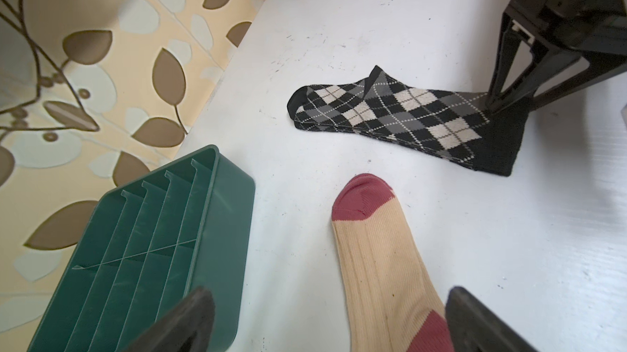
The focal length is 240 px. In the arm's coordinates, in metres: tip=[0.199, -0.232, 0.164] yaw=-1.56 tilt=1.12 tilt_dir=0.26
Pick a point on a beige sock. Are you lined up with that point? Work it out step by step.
Beige sock: pixel (381, 266)
Where the gripper would land, going straight down: (406, 319)
Error right in the picture ≈ -0.017 m
Error up in the picture ≈ 0.042 m
Picture right, in the arm's axes = (cos(yaw), sin(yaw)) = (cos(-1.56), sin(-1.56)) = (0.011, -1.000)
Picture up, in the arm's axes = (-sin(yaw), cos(yaw)) = (1.000, 0.011)
Move = error right · picture right + error up · picture up = -0.017 · (0.011, -1.000) + 0.042 · (1.000, 0.011) = (0.042, 0.017) m
Target = tip + move = (0.199, -0.232) + (0.042, 0.017) = (0.241, -0.215) m
Distance to move = √(0.042² + 0.017²) = 0.045 m
Lined up (within 0.02 m)? 0.045 ≥ 0.02, so no
